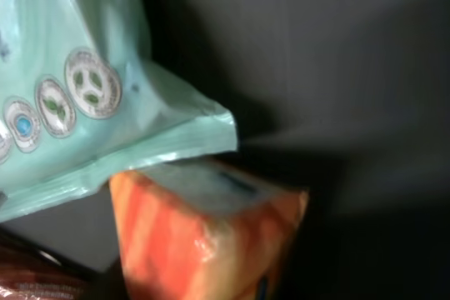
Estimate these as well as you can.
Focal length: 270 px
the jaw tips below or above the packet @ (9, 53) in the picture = below
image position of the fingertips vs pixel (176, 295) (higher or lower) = higher
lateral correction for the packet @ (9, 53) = left
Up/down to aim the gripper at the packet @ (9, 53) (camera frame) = up
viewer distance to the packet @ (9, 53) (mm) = 81
